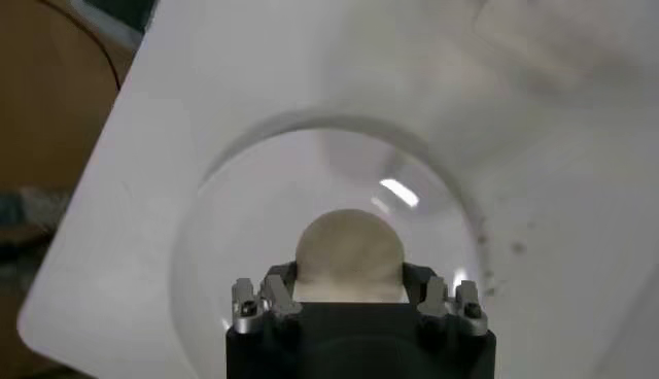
[INFO] point [67, 240] depth: 362 millimetres
[INFO] range to point [520, 59]: 349 millimetres
[INFO] point [401, 163] range from camera: 353 millimetres
